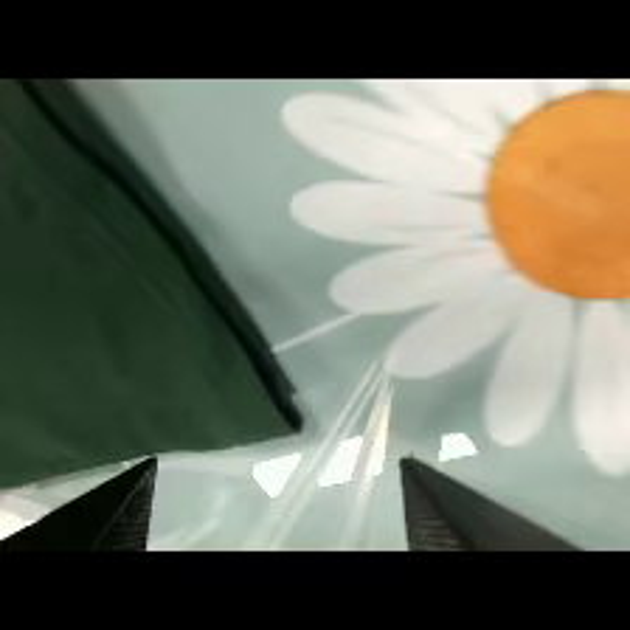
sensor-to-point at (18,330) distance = 0.266 meters
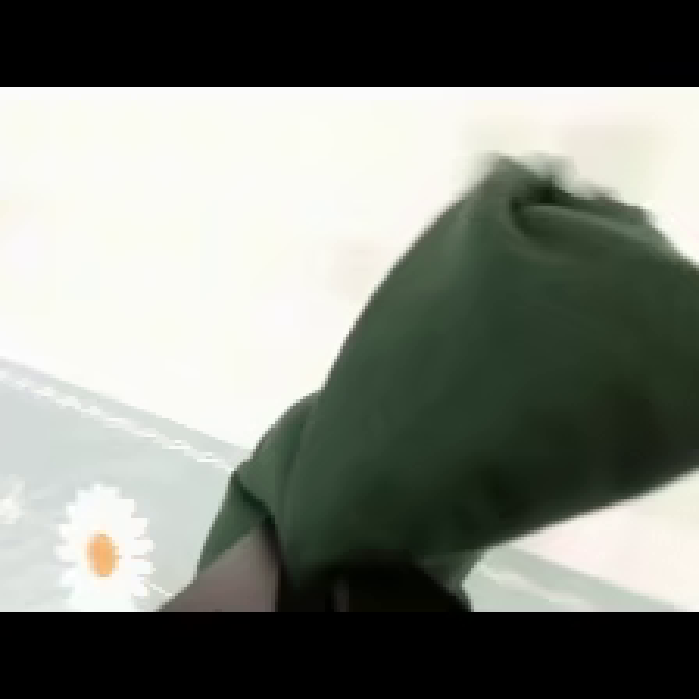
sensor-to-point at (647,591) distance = 0.377 meters
